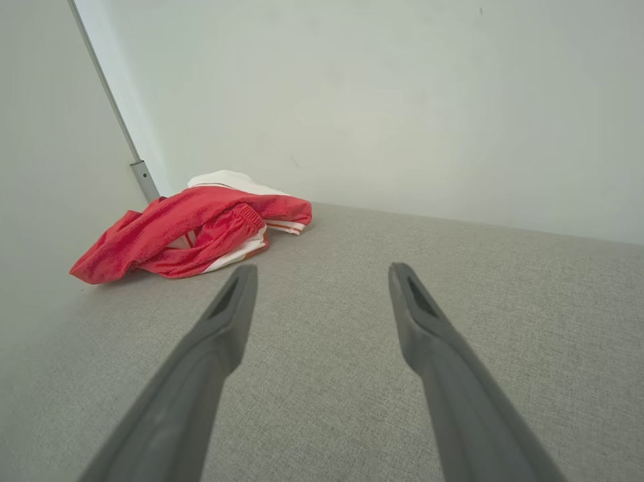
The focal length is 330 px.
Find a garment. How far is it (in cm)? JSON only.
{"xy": [201, 229], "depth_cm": 40.7}
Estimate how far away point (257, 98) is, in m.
0.720
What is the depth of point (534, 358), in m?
0.220
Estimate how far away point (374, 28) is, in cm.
51.4
